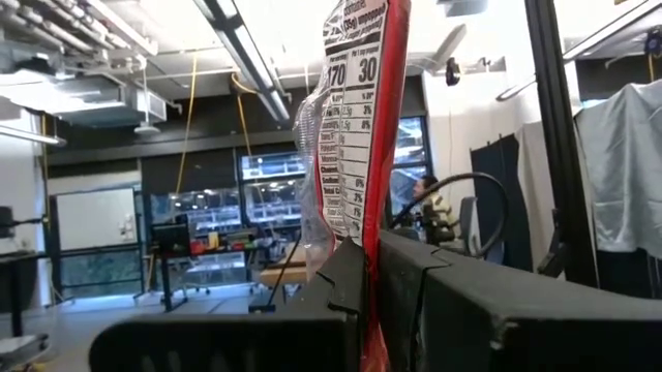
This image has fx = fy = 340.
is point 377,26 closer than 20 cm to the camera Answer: yep
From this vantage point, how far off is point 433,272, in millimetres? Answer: 62 mm
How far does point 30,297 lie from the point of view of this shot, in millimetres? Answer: 3336 mm
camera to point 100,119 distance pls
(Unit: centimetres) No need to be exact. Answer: 381 cm
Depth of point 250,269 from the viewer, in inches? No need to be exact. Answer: 148 in
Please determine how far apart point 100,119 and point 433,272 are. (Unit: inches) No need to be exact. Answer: 185 in
